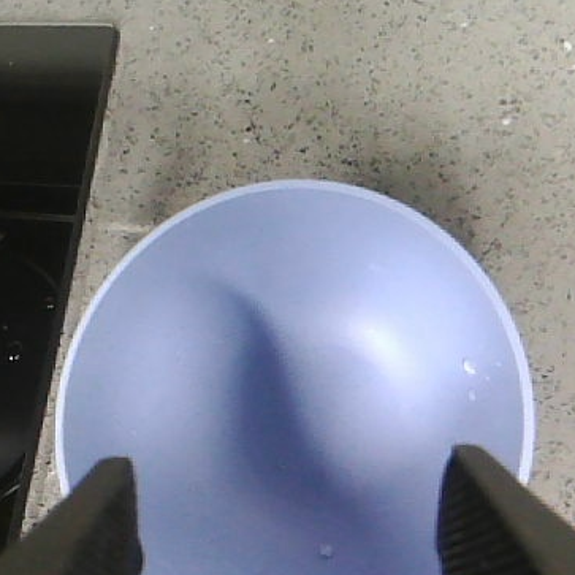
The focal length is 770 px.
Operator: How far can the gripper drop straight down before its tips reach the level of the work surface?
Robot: The drop is 18.3 centimetres.
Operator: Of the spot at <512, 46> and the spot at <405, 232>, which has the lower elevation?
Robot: It's the spot at <512, 46>.
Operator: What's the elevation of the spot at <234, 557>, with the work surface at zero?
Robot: It's 3.6 centimetres up.
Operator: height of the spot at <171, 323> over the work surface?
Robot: Its height is 3.7 centimetres.
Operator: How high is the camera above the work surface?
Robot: The camera is at 30.1 centimetres.
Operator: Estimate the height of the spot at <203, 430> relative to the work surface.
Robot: Its height is 1.7 centimetres.
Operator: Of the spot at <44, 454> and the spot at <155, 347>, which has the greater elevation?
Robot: The spot at <155, 347> is higher.
